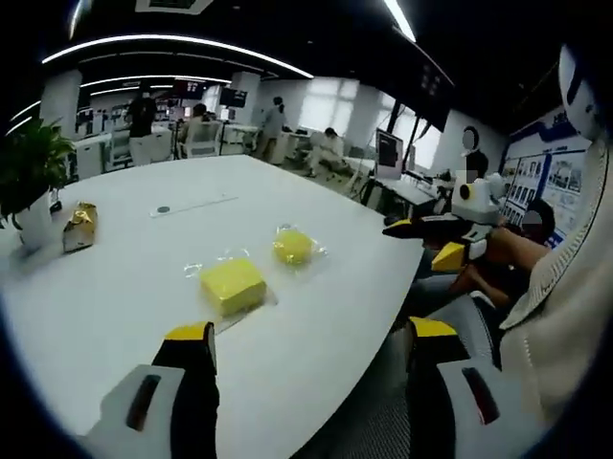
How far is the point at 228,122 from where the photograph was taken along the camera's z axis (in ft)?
10.42

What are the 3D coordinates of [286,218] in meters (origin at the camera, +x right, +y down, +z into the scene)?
(-0.068, -0.034, 0.589)

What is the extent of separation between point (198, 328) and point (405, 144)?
484.5 centimetres

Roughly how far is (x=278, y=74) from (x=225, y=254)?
696.8cm

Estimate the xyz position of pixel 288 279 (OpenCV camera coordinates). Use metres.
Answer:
(-0.041, 0.094, 0.377)

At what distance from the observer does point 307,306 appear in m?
0.33

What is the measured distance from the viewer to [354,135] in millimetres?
4460

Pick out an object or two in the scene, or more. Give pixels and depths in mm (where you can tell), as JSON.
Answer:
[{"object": "rounder block", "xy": [292, 248], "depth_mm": 404}, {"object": "white bench", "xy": [115, 287]}, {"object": "square block", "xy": [233, 286], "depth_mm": 277}]

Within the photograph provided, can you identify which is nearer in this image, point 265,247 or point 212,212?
point 265,247

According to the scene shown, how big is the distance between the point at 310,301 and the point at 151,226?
0.42 meters

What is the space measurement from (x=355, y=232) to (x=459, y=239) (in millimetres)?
416

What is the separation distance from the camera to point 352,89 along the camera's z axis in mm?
4158

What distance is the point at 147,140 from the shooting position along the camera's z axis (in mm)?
1827

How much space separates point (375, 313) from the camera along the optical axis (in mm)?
344

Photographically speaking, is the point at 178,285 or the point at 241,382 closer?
the point at 241,382

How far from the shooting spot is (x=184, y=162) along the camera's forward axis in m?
0.89

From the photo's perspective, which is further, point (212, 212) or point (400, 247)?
point (400, 247)

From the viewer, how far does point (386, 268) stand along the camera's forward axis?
1.584ft
